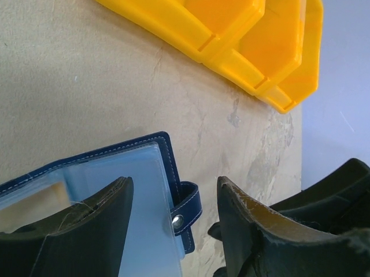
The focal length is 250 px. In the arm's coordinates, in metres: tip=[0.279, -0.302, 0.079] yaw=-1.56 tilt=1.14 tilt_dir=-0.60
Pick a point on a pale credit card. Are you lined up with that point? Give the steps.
Pale credit card: pixel (25, 203)
Where the gripper would land if lowered straight down: (146, 178)
Gap right in the picture ≈ -0.056 m
Gap up in the picture ≈ -0.012 m
Picture right, in the arm's axes = (cos(yaw), sin(yaw)) = (cos(-1.56), sin(-1.56)) = (0.011, -1.000)
Picture up, in the arm's axes = (-sin(yaw), cos(yaw)) = (1.000, 0.011)
Move = gap right × picture right + gap up × picture up = -0.056 × (0.011, -1.000) + (-0.012) × (1.000, 0.011) = (-0.013, 0.056) m
New position = tip + move = (0.279, -0.302) + (-0.013, 0.056) = (0.266, -0.246) m
Distance to move = √((-0.013)² + 0.056²) = 0.057 m
Lined up (within 0.02 m)? 0.057 ≥ 0.02, so no
